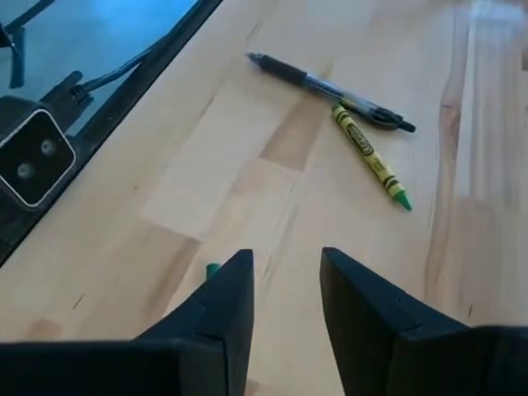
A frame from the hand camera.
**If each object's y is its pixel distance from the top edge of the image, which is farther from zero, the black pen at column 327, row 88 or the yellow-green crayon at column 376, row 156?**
The yellow-green crayon.

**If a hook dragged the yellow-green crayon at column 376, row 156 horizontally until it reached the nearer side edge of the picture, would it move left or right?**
Right.

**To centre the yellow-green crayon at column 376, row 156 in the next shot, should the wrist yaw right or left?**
Right.

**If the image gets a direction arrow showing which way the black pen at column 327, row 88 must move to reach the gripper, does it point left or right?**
Left.

